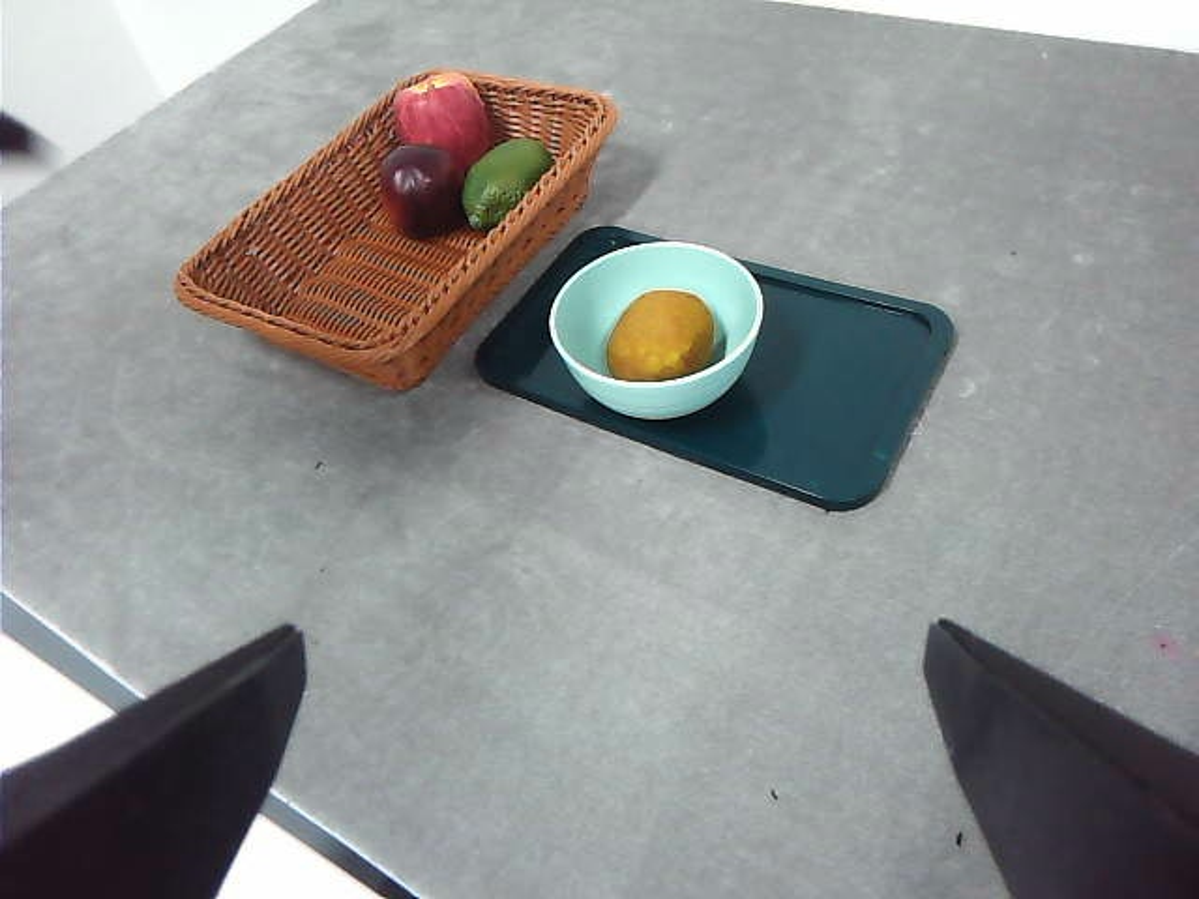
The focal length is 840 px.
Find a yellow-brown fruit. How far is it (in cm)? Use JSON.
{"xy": [662, 334], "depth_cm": 47.8}
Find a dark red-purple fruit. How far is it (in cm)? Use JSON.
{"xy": [420, 184], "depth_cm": 58.2}
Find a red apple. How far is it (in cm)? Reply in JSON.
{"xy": [444, 118], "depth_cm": 61.7}
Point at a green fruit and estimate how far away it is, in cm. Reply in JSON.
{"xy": [503, 180], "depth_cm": 57.8}
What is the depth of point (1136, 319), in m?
0.50
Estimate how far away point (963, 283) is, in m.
0.54
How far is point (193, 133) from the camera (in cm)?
78.7
